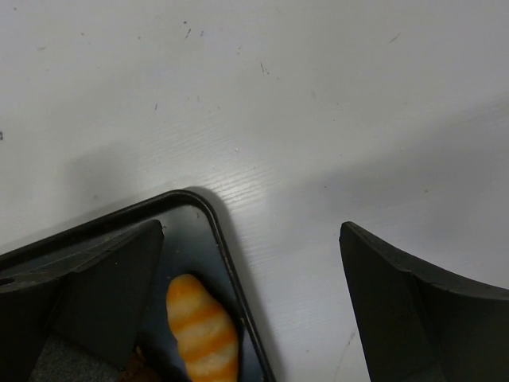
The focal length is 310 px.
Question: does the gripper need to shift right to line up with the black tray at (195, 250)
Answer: No.

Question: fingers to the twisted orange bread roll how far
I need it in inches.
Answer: 7.2 in.

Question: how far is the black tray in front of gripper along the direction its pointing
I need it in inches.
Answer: 3.0 in.

